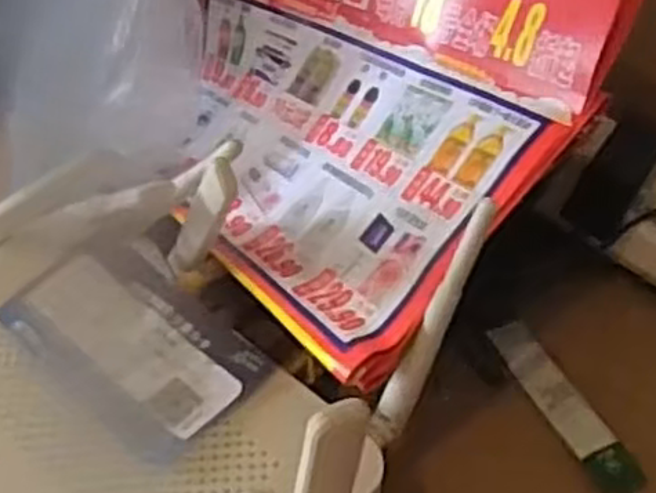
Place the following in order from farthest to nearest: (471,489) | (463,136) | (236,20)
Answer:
(236,20) > (471,489) > (463,136)

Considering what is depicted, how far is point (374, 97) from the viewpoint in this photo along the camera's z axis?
0.43 metres

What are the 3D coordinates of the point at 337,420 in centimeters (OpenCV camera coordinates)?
(0.4, 6.3, 35.3)

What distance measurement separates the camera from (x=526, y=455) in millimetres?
426

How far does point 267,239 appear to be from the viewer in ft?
1.38

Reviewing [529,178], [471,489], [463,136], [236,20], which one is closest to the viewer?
[529,178]

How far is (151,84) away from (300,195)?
0.10 meters

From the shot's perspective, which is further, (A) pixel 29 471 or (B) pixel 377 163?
(B) pixel 377 163

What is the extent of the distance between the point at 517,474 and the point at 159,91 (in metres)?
0.25

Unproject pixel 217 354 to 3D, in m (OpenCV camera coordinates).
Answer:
(-0.044, 0.042, 0.379)

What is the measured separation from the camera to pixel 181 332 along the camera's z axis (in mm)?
385

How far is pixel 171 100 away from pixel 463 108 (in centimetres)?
16.2

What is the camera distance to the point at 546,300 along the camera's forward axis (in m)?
0.47

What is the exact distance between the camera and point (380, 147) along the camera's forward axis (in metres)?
0.41

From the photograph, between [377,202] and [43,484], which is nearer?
[43,484]

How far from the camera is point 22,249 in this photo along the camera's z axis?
412 millimetres

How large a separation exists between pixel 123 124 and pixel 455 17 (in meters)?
0.17

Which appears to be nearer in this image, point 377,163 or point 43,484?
point 43,484

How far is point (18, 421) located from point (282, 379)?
9.8 centimetres

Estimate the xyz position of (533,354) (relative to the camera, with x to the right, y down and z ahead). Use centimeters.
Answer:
(10.1, 5.2, 45.8)

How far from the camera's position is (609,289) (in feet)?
1.57

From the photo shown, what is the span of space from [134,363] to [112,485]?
5.0 centimetres

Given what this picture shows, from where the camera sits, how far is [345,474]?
348 mm
